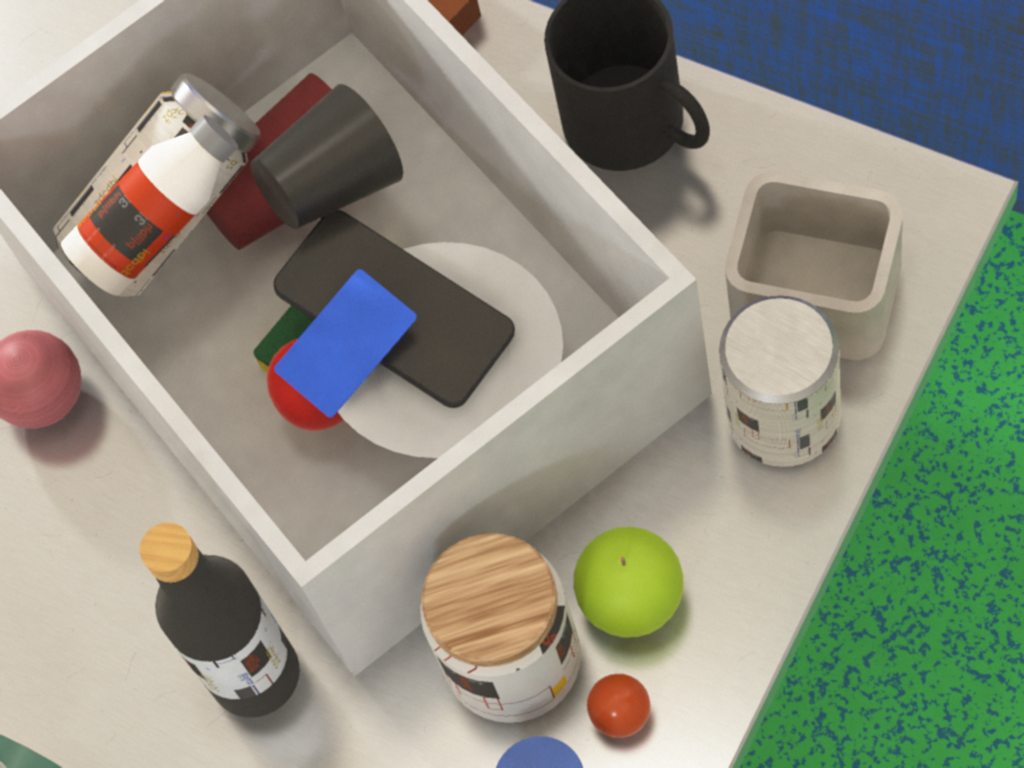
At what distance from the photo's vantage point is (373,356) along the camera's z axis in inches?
64.05

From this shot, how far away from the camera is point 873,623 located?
230.1 cm

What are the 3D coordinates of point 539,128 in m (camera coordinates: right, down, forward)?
(0.017, -0.160, 1.597)

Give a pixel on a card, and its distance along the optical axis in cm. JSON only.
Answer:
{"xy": [345, 343], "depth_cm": 163.4}

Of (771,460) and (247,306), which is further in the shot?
(247,306)

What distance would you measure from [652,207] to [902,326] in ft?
0.631

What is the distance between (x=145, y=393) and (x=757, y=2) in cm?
96.9

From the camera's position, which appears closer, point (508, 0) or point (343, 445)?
point (343, 445)

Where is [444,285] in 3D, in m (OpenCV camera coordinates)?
(-0.044, -0.064, 1.657)

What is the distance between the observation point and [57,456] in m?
1.736

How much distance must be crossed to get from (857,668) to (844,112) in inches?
21.14

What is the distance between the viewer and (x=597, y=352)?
1.529m

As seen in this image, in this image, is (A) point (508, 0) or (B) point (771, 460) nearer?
(B) point (771, 460)

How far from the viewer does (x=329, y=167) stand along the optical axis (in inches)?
64.36

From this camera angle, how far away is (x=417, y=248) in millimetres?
1676

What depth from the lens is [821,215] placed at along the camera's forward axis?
169.7cm

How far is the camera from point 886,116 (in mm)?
2410

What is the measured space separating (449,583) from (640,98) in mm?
368
